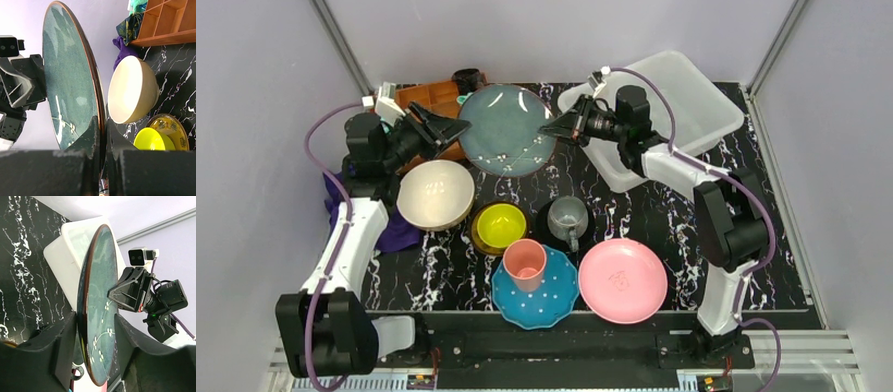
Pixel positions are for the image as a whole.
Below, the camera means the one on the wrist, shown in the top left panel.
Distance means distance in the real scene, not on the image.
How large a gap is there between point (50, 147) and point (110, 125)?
0.830 metres

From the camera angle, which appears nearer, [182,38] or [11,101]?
[11,101]

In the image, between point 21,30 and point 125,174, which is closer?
point 125,174

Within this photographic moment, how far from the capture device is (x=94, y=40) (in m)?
0.655

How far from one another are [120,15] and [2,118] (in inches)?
21.41

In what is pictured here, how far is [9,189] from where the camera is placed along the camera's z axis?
29 millimetres

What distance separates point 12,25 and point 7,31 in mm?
27

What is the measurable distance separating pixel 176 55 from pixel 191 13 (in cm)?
9.3

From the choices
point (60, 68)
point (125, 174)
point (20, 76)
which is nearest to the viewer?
point (125, 174)

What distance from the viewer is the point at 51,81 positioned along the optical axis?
269 millimetres

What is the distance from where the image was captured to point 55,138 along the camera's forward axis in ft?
2.767

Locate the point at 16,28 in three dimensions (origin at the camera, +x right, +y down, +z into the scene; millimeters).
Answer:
(-290, -249, 585)

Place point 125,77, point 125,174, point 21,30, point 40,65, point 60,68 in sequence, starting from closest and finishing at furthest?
point 125,174 < point 60,68 < point 40,65 < point 125,77 < point 21,30

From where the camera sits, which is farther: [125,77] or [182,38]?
[125,77]

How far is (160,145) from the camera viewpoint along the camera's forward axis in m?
0.360

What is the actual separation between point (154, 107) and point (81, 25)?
42.1 centimetres

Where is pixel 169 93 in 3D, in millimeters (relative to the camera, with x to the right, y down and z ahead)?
(174, -11, 382)

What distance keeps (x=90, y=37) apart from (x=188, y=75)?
0.430m

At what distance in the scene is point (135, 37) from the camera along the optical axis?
489 mm

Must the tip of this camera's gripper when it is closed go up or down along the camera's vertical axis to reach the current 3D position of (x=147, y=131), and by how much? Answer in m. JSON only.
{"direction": "down", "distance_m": 0.057}

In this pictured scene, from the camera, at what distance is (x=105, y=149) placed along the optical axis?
9.8 cm

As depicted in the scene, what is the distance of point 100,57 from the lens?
27.40 inches

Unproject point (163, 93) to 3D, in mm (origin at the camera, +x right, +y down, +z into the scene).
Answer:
(168, -12, 399)

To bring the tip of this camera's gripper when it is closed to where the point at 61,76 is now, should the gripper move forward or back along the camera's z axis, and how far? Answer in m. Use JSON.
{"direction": "forward", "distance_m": 0.082}

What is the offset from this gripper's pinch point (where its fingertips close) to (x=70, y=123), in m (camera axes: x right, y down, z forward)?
(-0.046, 0.017, 0.086)

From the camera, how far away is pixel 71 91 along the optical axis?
0.216 m

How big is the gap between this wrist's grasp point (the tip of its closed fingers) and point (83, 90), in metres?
0.051
